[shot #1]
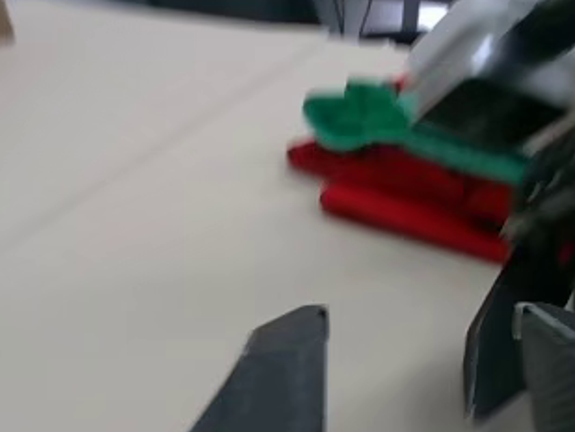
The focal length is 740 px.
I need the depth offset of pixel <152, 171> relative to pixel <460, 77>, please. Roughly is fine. Something like 20 centimetres.
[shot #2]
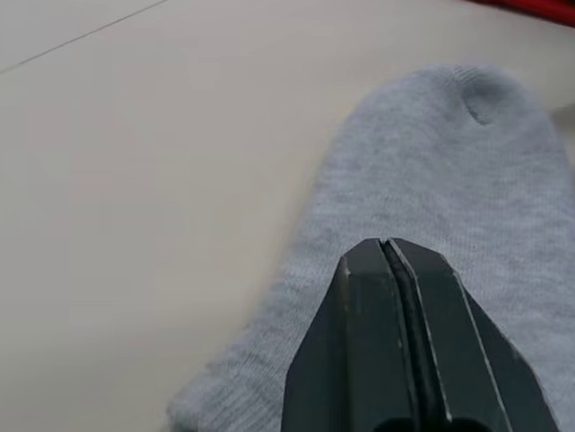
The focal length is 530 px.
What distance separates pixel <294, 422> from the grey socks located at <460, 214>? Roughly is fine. Estimated: 10 centimetres.
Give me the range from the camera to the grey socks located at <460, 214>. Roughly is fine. Depth: 14 centimetres.
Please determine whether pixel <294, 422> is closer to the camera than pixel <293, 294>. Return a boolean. true
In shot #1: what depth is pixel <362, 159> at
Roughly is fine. It's 41 centimetres away.
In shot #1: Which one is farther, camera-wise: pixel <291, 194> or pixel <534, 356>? Pixel <291, 194>, I'd say.
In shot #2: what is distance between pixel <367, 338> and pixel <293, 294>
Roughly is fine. It comes to 5 centimetres.
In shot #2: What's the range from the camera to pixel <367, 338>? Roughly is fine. 6 centimetres from the camera.
